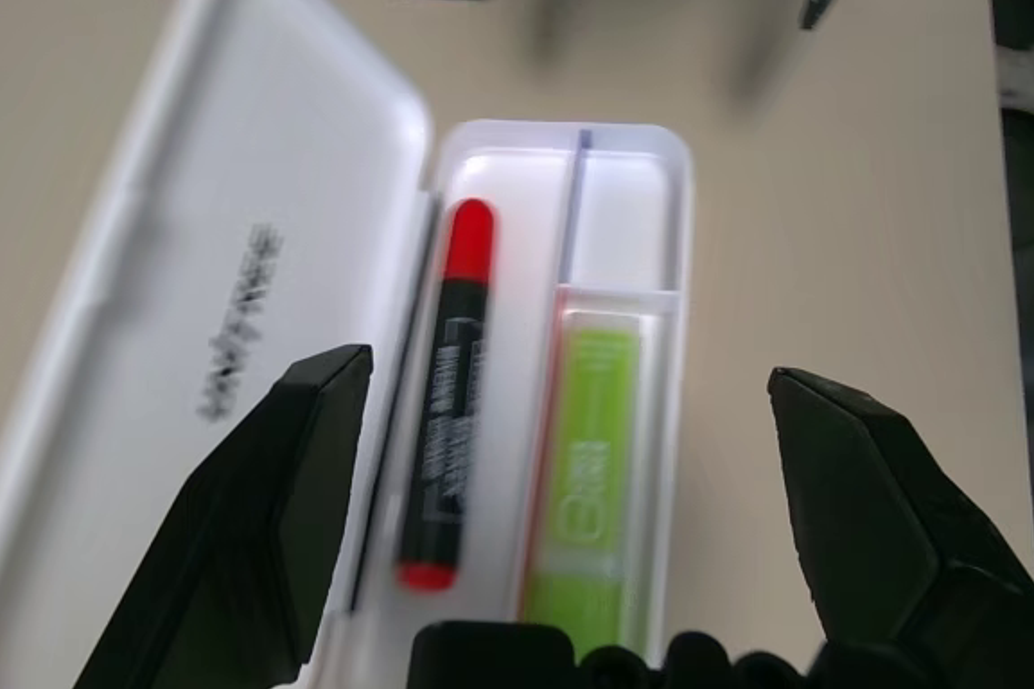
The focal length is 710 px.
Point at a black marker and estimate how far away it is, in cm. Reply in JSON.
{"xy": [451, 388], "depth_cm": 21.4}
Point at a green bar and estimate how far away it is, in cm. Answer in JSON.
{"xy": [582, 479], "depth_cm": 20.2}
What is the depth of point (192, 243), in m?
0.175
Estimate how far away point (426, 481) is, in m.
0.204
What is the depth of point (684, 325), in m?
0.225
